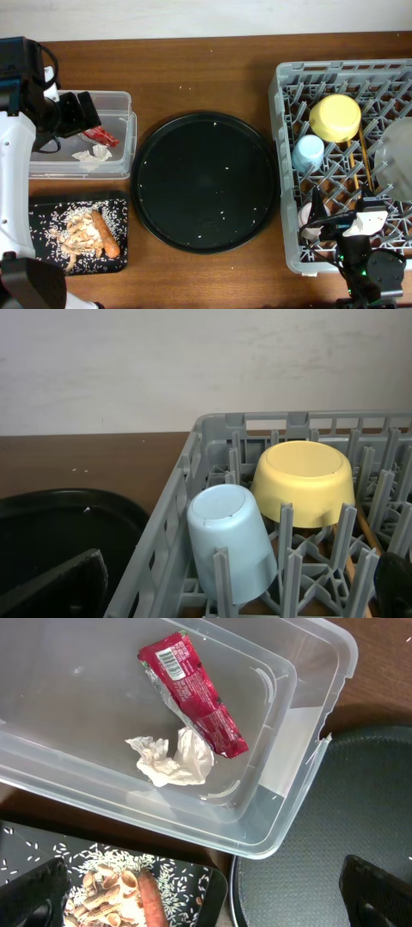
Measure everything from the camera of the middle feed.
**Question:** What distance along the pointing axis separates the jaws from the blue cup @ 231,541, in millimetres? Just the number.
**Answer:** 96

